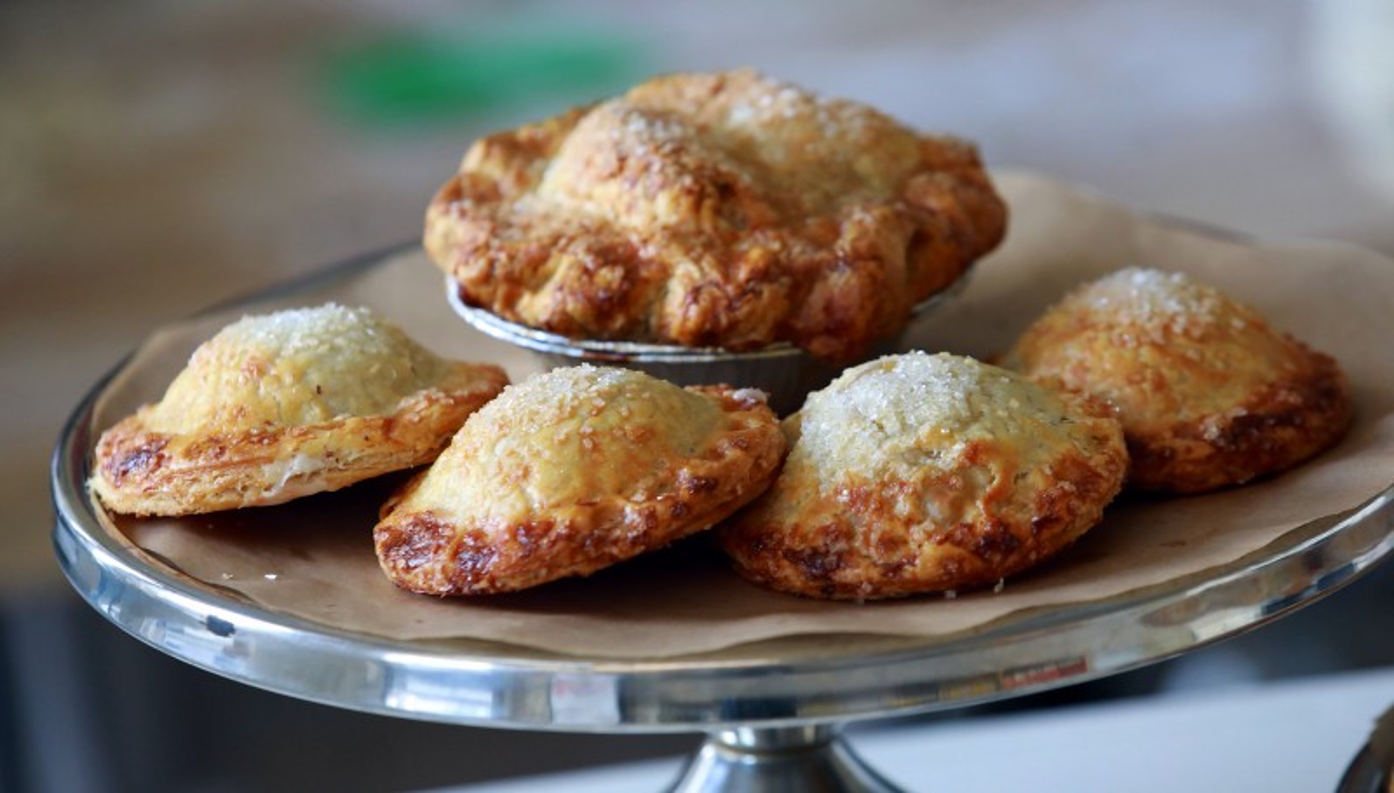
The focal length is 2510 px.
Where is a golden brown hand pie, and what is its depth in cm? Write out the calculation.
Location: (713, 218)
Opposite edges: (426, 223), (1001, 213)
Size in pixels = sqrt((1001 - 426)^2 + (223 - 213)^2) = 575 px
Physical size ≈ 14.0 cm
Distance from the camera = focal length * physical size / size in pixels = 2510 * 14.0 / 575 = 61.1 cm
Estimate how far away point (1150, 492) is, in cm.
55.8
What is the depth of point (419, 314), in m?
0.688
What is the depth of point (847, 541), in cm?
51.6
